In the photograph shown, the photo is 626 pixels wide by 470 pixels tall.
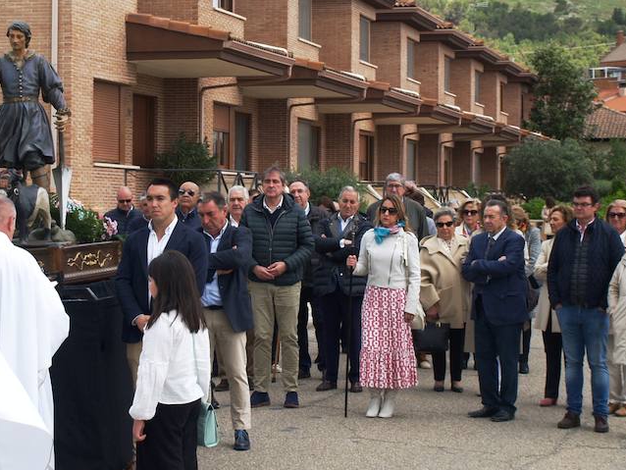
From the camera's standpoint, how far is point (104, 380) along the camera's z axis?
30.6ft

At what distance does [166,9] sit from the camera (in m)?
29.6

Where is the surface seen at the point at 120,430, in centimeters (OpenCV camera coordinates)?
(-133, 135, 951)

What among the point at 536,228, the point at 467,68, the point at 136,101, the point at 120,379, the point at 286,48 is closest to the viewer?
the point at 120,379

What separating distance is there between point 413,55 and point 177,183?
21191mm

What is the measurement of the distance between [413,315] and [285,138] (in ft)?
72.9

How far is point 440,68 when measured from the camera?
47.6m

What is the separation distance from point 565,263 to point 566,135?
167 ft

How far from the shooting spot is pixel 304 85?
108 ft

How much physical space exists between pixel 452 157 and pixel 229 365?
139ft

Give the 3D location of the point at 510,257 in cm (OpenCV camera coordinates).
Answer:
(174, 20, 1208)

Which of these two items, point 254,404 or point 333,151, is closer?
point 254,404

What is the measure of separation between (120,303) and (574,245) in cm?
427

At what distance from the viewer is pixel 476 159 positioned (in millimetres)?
55963

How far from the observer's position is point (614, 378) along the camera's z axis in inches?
524

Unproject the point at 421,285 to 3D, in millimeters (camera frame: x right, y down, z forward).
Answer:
(1074, 494, 13609)

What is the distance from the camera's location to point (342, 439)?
441 inches

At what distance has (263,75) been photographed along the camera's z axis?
29.1 metres

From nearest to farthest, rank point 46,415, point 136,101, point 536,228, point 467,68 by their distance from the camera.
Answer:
point 46,415, point 536,228, point 136,101, point 467,68

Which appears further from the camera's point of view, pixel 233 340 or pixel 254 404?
pixel 254 404

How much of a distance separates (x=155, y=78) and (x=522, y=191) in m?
25.1

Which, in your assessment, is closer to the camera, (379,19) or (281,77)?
(281,77)

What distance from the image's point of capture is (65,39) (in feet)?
80.0
